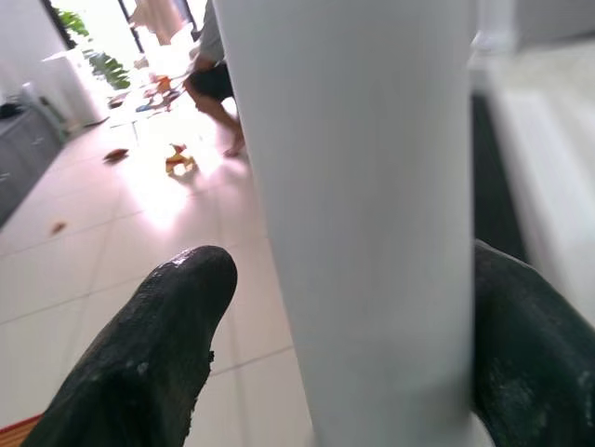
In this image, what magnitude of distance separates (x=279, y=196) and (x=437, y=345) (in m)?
0.037

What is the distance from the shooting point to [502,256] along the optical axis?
73mm

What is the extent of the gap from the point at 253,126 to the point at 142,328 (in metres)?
0.039

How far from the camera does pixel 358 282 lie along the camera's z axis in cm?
6.2

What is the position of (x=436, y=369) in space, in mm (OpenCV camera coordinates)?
(24, 27, 66)

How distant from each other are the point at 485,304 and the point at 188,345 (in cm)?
5.5

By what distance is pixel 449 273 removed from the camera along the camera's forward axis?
61mm

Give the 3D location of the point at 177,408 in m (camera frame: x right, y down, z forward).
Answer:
(-0.022, 0.034, 0.067)

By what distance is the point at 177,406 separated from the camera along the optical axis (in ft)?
0.221

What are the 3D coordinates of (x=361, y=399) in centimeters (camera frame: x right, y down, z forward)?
(1.2, 3.5, 7.2)

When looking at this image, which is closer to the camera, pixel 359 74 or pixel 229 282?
pixel 359 74

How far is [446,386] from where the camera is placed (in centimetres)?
6.8

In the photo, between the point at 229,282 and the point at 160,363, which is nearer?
the point at 160,363

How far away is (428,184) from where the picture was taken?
0.057 m

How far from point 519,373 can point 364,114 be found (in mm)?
49

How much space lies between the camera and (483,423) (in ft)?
0.233

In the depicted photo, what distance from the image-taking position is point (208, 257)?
91 millimetres

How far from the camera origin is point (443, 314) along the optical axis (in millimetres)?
62

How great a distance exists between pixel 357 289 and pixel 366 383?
21mm

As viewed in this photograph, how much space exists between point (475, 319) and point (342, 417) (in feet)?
0.111

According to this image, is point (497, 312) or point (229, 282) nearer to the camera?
point (497, 312)
